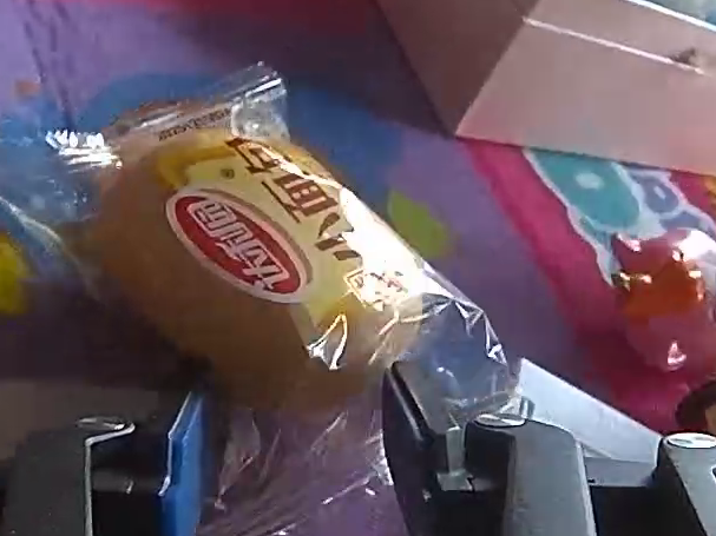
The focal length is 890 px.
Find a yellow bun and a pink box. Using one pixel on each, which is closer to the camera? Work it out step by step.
Yellow bun: pixel (195, 235), depth ~ 13.9 cm
Pink box: pixel (523, 53), depth ~ 28.0 cm
Comparison: 13.9 < 28.0
Closer: yellow bun
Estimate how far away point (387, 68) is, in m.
0.319
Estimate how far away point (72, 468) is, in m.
0.088
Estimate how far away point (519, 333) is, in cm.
24.1
